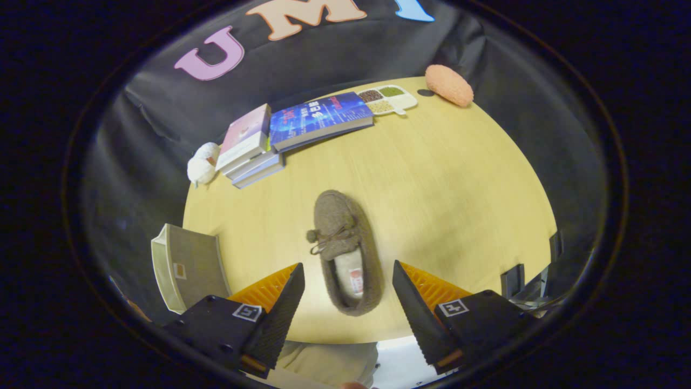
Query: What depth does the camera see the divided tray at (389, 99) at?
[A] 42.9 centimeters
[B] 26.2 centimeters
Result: A
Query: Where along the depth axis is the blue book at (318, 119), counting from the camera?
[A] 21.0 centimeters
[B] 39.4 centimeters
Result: B
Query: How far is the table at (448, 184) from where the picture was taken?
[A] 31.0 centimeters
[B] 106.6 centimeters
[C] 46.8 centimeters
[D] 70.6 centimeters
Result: A
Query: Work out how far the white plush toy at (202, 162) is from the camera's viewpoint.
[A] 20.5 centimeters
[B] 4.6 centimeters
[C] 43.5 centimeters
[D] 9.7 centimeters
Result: C
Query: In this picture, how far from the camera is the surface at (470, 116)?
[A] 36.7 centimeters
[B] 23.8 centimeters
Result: A
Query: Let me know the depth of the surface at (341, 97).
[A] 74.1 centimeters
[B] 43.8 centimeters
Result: B
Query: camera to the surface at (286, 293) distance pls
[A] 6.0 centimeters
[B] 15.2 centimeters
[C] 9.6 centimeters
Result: C
